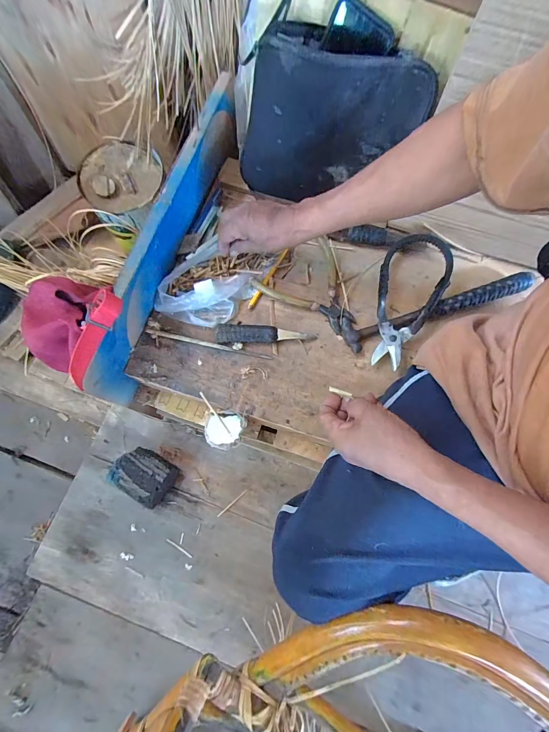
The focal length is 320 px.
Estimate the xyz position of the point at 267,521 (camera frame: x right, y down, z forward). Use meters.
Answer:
(-0.015, 0.323, 0.677)

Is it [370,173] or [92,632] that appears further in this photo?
[92,632]

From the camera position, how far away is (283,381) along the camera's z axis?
462 millimetres

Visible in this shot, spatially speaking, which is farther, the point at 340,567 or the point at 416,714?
the point at 416,714

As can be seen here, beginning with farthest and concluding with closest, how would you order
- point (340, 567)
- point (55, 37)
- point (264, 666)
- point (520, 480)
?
point (55, 37)
point (264, 666)
point (340, 567)
point (520, 480)

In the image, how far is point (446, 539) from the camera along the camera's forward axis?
1.085 feet

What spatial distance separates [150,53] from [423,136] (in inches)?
20.08

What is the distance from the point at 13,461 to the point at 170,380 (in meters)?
0.562

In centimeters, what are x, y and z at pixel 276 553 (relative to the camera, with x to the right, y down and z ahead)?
(0.2, 20.9, 36.3)

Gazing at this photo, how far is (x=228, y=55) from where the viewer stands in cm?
53.9

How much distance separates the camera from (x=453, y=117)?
11.16 inches

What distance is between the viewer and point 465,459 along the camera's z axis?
34.1cm

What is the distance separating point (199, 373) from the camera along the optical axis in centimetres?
46.1

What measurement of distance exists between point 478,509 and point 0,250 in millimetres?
1068

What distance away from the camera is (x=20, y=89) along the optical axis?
2.328ft

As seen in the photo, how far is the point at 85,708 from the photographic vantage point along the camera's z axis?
59.1cm

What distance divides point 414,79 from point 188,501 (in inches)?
30.73

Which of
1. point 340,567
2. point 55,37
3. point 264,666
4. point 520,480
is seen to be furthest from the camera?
point 55,37

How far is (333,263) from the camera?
20.26 inches

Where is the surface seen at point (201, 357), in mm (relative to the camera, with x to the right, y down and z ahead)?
(-105, -12, 467)

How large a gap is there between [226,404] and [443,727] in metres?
0.714

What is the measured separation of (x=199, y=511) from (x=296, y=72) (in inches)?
29.02

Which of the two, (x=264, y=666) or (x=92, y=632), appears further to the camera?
(x=92, y=632)
